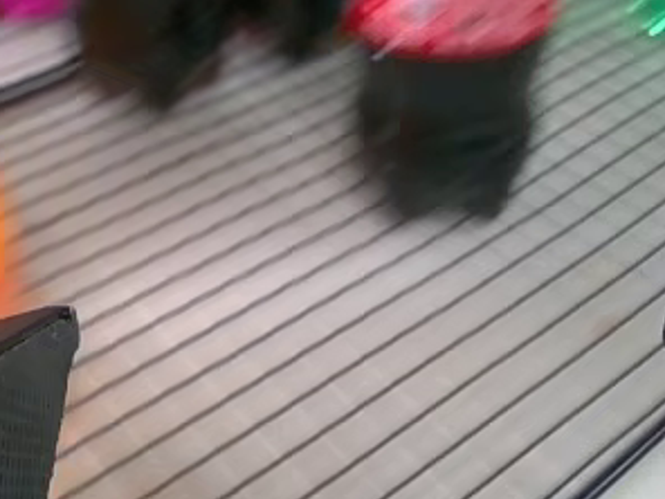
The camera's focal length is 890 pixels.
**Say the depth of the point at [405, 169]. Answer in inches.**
Maybe 11.5 in.

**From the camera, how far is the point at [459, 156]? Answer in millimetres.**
Approximately 281 mm.

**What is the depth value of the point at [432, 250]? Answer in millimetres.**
Around 288 mm.

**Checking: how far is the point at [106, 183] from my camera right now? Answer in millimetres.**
Somewhere near 312 mm.

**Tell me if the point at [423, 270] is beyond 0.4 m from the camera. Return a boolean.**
false

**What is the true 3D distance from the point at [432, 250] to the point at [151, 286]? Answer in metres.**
0.090 m

